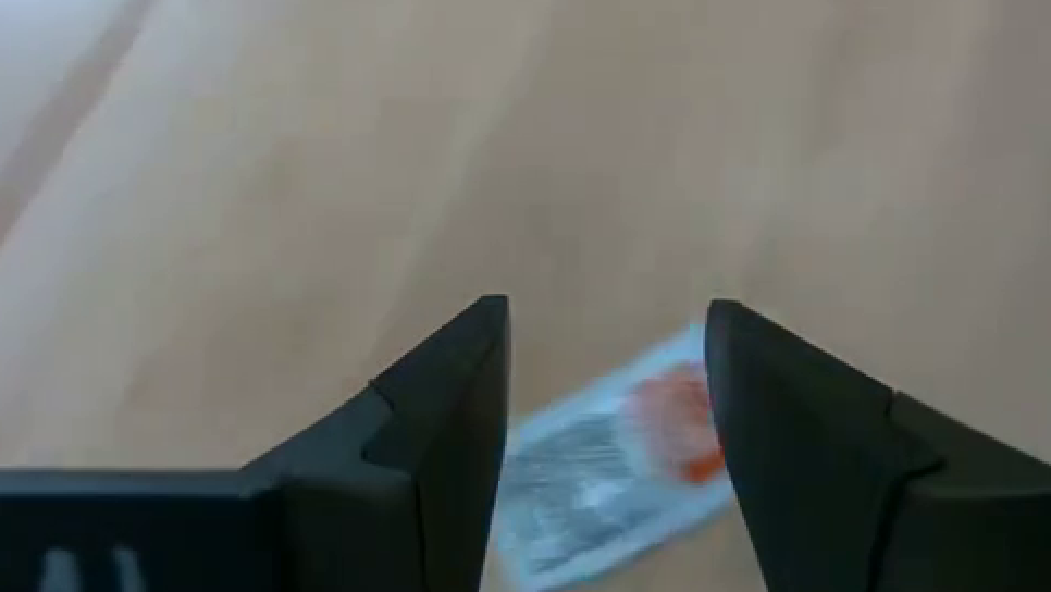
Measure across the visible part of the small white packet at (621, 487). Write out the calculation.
True size ≈ 3.3 cm
Edges: (575, 394), (650, 545)
Size in the image = √((650 - 575)² + (545 - 394)²) = 169 px
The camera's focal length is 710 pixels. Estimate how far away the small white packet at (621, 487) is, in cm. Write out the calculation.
Distance from the camera = focal length · true size / size in the image = 710 · 3.3 / 169 = 13.9 cm
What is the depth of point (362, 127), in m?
0.16
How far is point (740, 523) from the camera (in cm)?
13.8
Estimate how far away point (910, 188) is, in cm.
15.2
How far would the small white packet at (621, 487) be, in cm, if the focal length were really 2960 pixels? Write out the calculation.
Distance from the camera = focal length · true size / size in the image = 2960 · 3.3 / 169 = 57.8 cm
